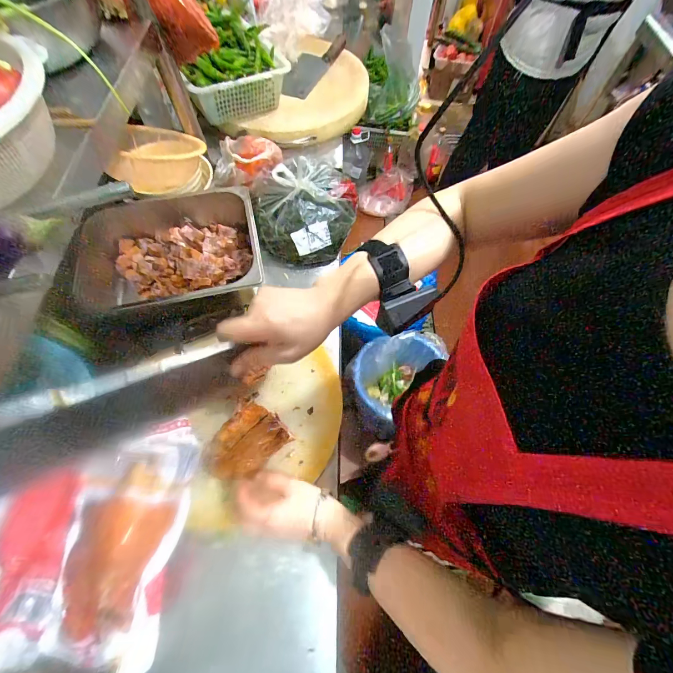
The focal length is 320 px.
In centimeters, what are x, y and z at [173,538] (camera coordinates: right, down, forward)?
(-21.7, 26.9, 42.5)

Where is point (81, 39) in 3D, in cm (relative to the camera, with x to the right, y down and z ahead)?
(-33.9, -39.5, 42.4)

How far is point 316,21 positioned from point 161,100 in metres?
0.634

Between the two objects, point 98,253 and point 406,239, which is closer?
point 406,239

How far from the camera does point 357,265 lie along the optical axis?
0.326m

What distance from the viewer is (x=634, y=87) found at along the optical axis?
3.848 ft

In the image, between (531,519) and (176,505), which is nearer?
(531,519)

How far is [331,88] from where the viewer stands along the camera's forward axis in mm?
871

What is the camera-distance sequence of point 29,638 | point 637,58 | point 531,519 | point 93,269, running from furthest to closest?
point 637,58 > point 93,269 > point 29,638 > point 531,519

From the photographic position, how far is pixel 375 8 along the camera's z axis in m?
1.414

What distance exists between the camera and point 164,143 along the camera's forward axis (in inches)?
25.92

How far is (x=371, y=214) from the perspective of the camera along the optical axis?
1.747 meters

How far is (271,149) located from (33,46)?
1.173ft

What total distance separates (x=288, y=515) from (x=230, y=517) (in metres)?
0.141

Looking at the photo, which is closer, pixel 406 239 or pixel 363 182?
pixel 406 239

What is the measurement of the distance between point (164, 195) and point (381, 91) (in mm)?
1299

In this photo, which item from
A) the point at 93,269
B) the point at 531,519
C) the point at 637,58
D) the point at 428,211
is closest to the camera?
the point at 531,519

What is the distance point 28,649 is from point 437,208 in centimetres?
70.1

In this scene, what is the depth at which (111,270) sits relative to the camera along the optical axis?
0.629 metres

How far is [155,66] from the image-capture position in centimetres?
56.3

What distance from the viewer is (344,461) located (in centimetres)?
122.2

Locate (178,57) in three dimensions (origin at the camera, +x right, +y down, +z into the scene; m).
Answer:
(-0.304, -0.537, 0.614)

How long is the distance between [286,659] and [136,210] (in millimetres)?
783
